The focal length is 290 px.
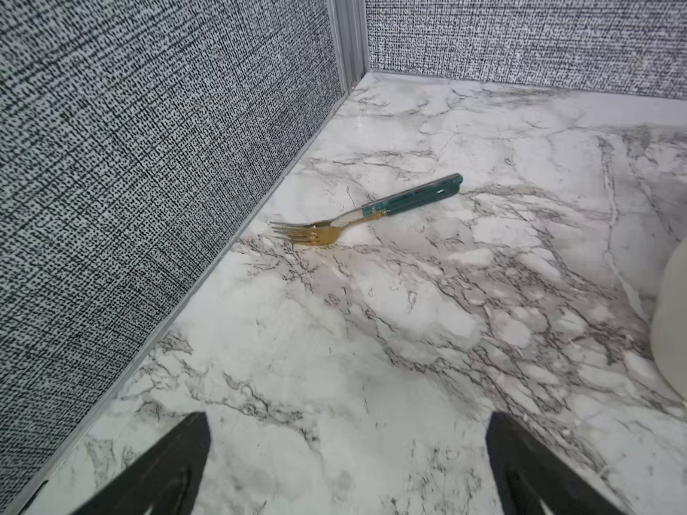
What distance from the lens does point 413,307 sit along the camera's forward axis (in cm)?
24.8

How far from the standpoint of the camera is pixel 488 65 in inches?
16.69

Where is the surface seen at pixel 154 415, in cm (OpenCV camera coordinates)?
(-15.5, 12.2, 23.3)

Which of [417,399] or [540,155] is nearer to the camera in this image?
[417,399]

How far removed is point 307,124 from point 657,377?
476 mm

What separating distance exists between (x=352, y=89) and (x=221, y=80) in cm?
20.9

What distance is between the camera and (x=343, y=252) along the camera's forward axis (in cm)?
28.9

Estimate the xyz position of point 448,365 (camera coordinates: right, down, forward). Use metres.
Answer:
(0.081, 0.077, 0.220)

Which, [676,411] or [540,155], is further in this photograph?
[540,155]

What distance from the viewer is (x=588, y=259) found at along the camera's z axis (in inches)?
9.68

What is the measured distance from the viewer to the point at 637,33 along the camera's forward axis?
343 millimetres

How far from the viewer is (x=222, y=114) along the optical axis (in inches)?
14.04

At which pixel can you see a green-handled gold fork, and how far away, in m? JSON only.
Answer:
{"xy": [366, 213], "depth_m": 0.300}

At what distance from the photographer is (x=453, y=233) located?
28.1 centimetres

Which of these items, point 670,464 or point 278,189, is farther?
point 278,189

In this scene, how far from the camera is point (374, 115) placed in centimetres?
40.7

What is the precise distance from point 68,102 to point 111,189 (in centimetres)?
7.1

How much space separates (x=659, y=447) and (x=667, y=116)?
13.05 inches
